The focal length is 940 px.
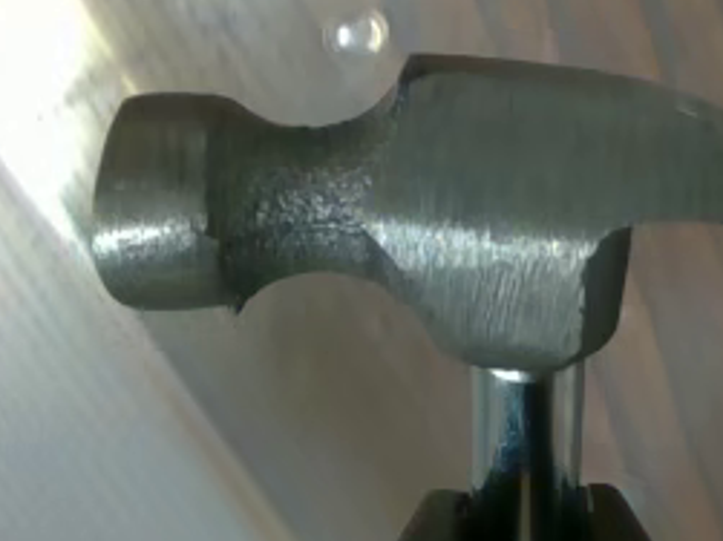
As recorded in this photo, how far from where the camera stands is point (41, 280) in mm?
222

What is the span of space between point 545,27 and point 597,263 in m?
0.124

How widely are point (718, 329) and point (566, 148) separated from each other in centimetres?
14.7

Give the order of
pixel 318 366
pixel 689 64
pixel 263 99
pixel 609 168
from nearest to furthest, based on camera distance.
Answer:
pixel 609 168, pixel 689 64, pixel 263 99, pixel 318 366

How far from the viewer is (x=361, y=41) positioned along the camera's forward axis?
0.185 m

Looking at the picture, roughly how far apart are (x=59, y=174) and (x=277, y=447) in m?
0.079

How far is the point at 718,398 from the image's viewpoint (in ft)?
0.658

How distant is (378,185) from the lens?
0.065m

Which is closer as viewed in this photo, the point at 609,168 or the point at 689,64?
the point at 609,168

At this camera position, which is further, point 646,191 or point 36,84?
point 36,84

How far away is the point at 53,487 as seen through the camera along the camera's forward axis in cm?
24.4

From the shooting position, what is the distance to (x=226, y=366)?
22.1 cm

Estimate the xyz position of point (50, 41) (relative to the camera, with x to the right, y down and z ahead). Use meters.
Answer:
(-0.062, -0.047, 0.199)

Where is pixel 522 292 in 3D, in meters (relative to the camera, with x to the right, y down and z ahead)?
(0.011, 0.001, 0.065)

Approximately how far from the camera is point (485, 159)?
63 millimetres

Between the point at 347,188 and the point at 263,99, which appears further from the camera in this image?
the point at 263,99

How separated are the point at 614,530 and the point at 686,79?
121 millimetres

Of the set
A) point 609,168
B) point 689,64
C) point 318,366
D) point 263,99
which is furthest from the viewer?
point 318,366

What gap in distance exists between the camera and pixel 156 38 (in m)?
0.194

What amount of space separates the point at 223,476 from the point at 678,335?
0.113m

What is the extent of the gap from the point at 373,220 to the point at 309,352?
153 mm

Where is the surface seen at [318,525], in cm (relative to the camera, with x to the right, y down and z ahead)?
(-0.9, 6.2, 23.4)

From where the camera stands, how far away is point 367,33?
0.185 meters
